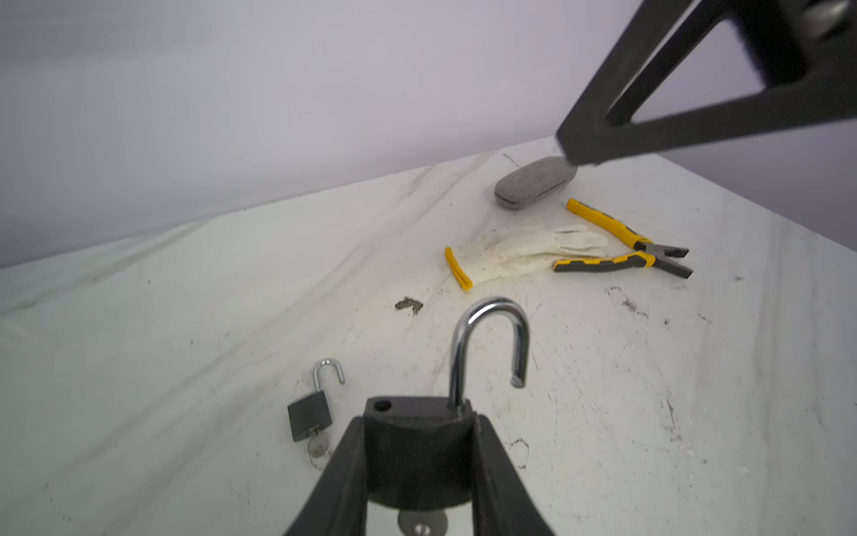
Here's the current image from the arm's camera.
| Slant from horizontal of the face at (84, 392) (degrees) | 0 |
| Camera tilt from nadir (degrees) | 45 |
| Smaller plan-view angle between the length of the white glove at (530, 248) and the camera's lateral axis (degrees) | 15 |
